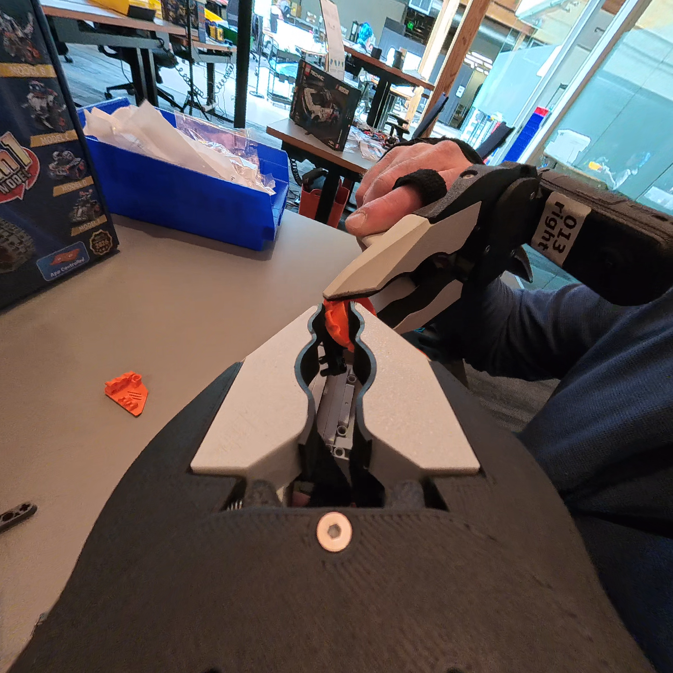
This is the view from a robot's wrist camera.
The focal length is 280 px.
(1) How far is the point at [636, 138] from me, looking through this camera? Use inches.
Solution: 111.8 inches from the camera.
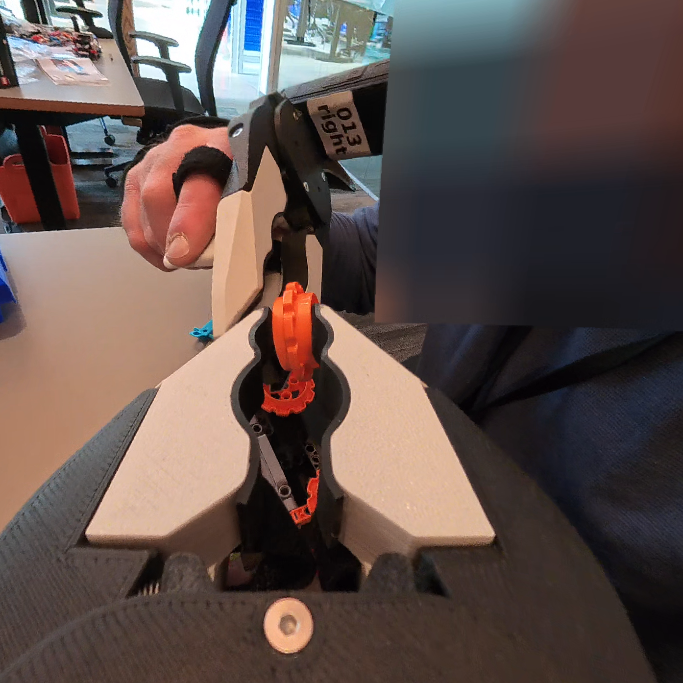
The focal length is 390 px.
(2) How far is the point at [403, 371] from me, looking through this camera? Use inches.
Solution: 4.0 inches from the camera.
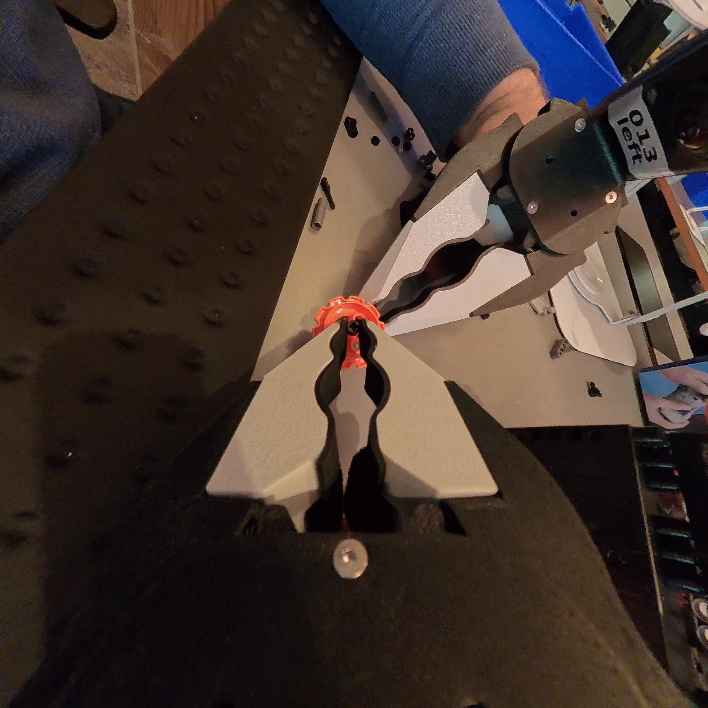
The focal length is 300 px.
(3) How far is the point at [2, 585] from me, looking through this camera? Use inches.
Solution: 3.2 inches from the camera.
